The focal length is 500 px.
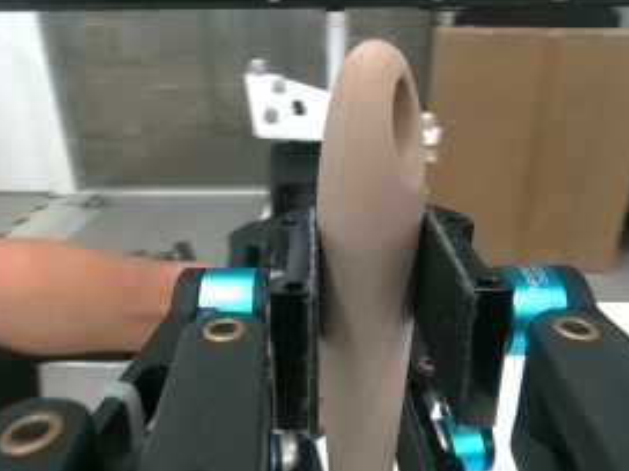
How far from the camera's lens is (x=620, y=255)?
2034 mm

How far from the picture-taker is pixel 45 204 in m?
2.703

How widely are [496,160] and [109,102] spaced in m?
1.918

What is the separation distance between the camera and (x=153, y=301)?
0.395m

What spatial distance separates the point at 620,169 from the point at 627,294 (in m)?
0.446

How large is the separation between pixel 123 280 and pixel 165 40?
2.322m

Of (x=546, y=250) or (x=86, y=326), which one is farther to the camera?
(x=546, y=250)

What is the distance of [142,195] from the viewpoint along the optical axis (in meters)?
2.789

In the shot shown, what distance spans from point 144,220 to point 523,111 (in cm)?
177.9

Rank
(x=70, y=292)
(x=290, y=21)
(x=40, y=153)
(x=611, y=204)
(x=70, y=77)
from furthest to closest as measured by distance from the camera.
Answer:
(x=40, y=153) > (x=70, y=77) > (x=290, y=21) > (x=611, y=204) > (x=70, y=292)

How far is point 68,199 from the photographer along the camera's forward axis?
2.761 m

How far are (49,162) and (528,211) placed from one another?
2.409 m

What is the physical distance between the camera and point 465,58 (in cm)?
160.0

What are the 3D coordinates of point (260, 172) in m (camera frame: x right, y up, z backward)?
(-0.288, 0.338, -2.674)

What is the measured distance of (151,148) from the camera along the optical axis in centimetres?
265.1

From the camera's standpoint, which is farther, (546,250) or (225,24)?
(225,24)

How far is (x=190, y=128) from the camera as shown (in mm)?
2594

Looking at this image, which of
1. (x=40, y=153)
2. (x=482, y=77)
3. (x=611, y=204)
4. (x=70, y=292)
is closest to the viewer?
(x=70, y=292)

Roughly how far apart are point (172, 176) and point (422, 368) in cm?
269.6

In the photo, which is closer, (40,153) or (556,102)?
(556,102)

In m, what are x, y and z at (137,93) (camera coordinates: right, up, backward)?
(-0.895, 0.721, -2.536)

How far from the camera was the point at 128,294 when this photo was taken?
394 millimetres

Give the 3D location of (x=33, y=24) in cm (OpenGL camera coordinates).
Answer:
(-137.0, 103.3, -242.9)
